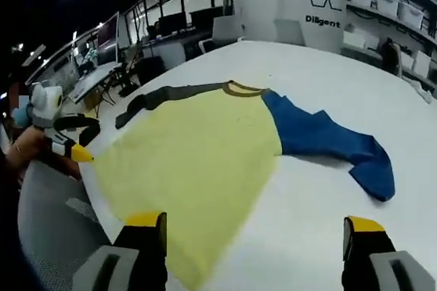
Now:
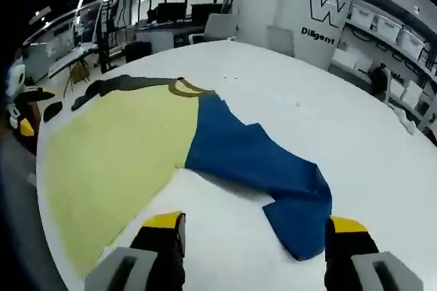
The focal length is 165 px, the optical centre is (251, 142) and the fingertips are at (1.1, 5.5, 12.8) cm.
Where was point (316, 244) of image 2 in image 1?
[390, 189]
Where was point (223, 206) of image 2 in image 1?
[323, 176]
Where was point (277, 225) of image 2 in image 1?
[362, 182]
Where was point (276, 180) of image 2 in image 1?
[352, 151]
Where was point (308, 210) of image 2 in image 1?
[378, 167]
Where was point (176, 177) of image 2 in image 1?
[278, 163]
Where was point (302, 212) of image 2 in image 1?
[375, 170]
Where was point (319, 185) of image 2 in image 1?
[378, 150]
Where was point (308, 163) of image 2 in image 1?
[366, 136]
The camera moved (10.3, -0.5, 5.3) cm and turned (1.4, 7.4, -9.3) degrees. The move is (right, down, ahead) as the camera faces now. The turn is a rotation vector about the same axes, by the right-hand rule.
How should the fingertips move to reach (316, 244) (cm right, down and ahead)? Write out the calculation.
In image 1: (390, 189)
Lens distortion: too large to triangulate
Depth by eye ~ 15.4 cm
Right of the camera ~ 7.5 cm
Down from the camera ~ 11.9 cm
From the fingertips = (right, down, depth) - fingertips = (7.5, 11.9, 15.4) - (1.1, 5.5, 12.8) = (6.4, 6.4, 2.6) cm
Between the fingers? no
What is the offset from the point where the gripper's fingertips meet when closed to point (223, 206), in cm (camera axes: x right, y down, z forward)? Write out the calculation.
In image 1: (323, 176)
Lens distortion: too large to triangulate
Depth by eye ~ 18.5 cm
Right of the camera ~ -3.3 cm
Down from the camera ~ 7.7 cm
From the fingertips = (right, down, depth) - fingertips = (-3.3, 7.7, 18.5) - (1.1, 5.5, 12.8) = (-4.4, 2.2, 5.7) cm
Between the fingers? no
